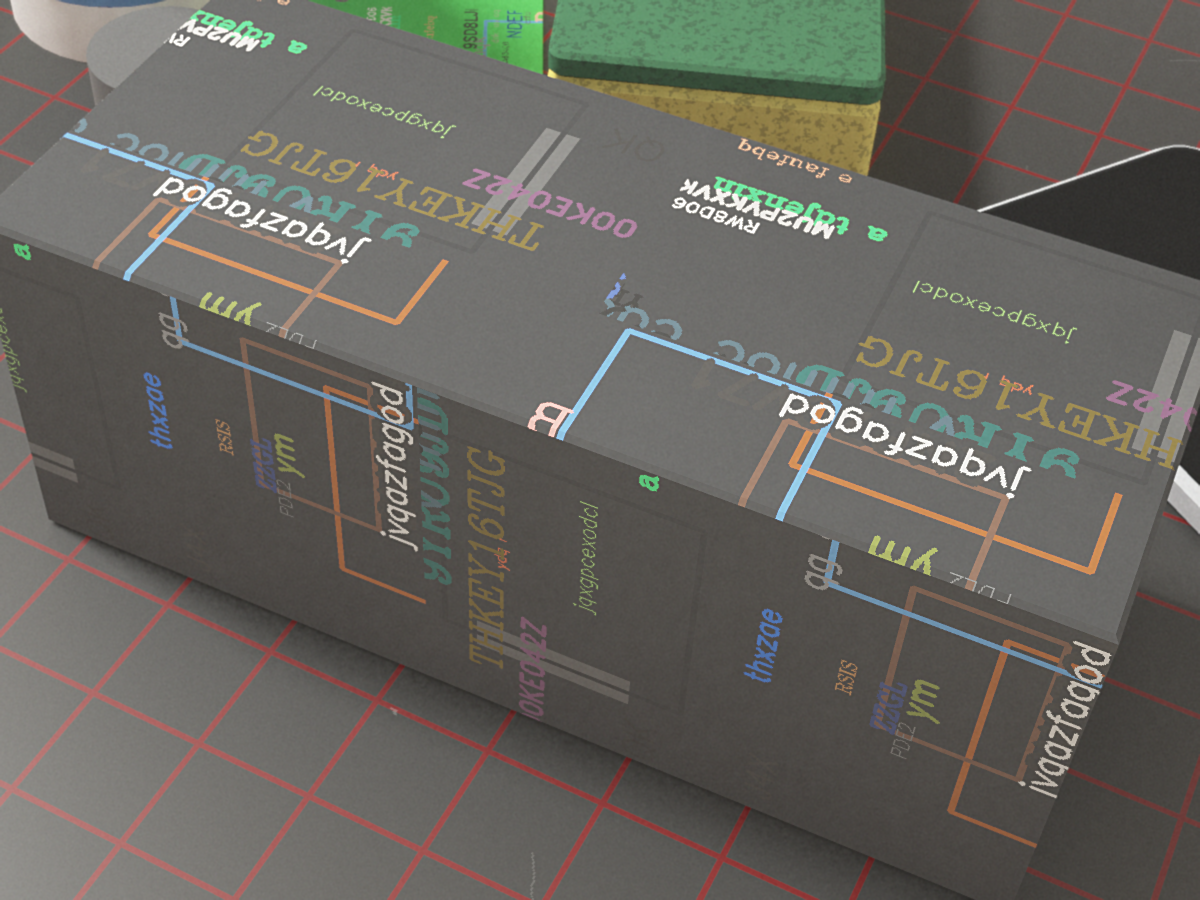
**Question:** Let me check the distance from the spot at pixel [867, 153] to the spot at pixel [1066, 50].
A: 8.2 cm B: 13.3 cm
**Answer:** A

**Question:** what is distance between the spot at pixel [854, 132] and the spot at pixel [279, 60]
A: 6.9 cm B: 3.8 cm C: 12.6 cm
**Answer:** C

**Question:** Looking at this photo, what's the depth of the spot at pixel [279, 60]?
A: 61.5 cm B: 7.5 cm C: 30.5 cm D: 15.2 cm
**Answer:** C

